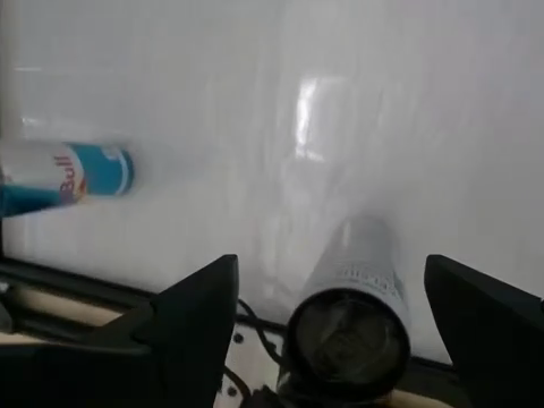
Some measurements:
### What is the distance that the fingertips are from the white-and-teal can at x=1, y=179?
10.3 inches

